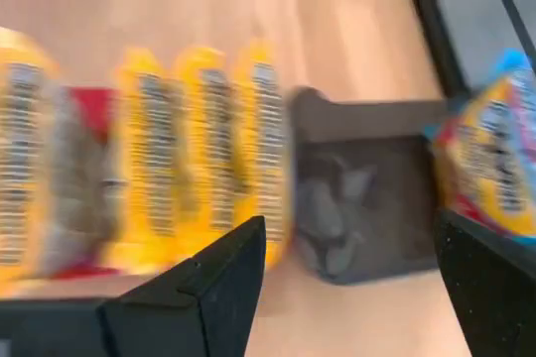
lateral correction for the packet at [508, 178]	Right.
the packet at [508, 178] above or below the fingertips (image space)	Above.
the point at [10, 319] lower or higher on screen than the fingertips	Lower.
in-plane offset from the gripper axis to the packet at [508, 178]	0.125 m to the right and 0.021 m down.
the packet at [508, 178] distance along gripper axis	0.113 m.
